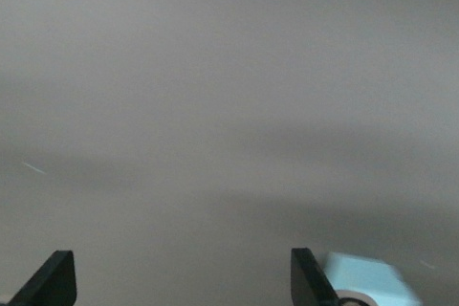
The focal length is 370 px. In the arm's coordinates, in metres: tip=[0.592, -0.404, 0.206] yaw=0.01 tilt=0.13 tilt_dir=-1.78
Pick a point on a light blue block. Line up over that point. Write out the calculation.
Light blue block: pixel (369, 276)
Spot straight below the gripper: (203, 151)
Error right in the image ~ 0.169 m
Error up in the image ~ -0.130 m
Image right, in the arm's axes = (cos(yaw), sin(yaw)) = (cos(0.01), sin(0.01)) = (1.000, 0.010)
Image up, in the arm's axes = (-sin(yaw), cos(yaw)) = (-0.010, 1.000)
Move = error right * image right + error up * image up = 0.169 * (1.000, 0.010) + (-0.130) * (-0.010, 1.000) = (0.170, -0.128) m
New position = tip + move = (0.592, -0.404) + (0.170, -0.128) = (0.762, -0.532) m
Distance to move = sqrt(0.170**2 + (-0.128)**2) = 0.213 m
Lined up already (within 0.02 m)? 0.213 >= 0.02, so no
